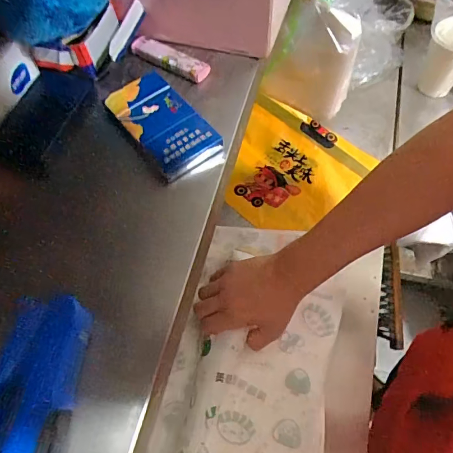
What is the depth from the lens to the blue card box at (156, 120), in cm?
32.0
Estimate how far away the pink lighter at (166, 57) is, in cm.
35.8
